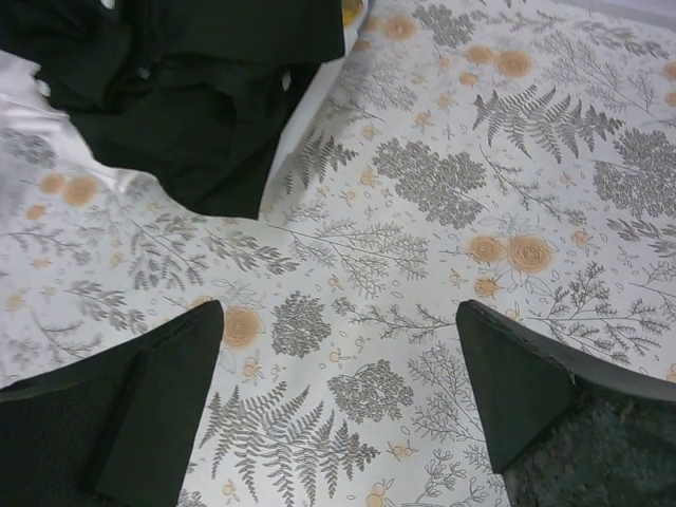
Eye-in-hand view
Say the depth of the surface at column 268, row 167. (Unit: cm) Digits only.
32
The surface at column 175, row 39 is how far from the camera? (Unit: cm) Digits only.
28
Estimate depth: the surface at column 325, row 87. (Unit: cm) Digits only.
37
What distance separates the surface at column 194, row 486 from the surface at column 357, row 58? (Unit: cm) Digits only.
49
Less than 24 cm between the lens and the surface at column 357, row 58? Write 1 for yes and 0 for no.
0
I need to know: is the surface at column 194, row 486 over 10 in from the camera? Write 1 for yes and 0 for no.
1
